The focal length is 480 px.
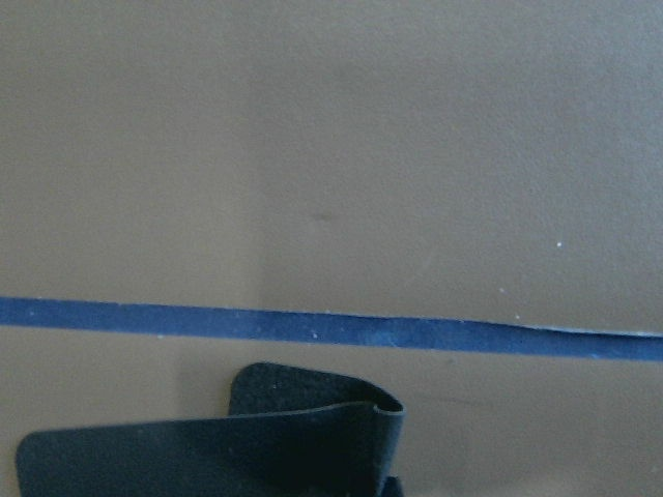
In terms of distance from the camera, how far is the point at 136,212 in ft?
0.53

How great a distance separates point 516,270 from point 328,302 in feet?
0.20

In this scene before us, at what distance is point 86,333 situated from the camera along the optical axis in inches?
6.61

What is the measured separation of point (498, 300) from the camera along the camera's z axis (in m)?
0.16

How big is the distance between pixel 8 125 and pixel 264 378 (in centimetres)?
12.3

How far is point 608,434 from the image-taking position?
157 mm

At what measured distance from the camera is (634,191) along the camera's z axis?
150 millimetres

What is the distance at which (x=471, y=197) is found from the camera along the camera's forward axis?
15.4 cm

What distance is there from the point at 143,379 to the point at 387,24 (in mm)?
144

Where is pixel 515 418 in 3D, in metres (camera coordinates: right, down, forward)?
(0.061, 0.057, 0.159)

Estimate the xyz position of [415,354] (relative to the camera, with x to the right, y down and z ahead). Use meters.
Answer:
(0.028, 0.036, 0.159)

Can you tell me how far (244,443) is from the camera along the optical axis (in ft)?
0.52

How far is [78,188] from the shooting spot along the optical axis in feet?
0.54

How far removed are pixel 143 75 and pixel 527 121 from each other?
0.412ft

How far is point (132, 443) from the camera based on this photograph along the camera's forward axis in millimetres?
164

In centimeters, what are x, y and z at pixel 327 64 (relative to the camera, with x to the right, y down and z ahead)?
(-0.1, -5.8, 15.3)

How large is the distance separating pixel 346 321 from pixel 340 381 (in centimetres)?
2.0
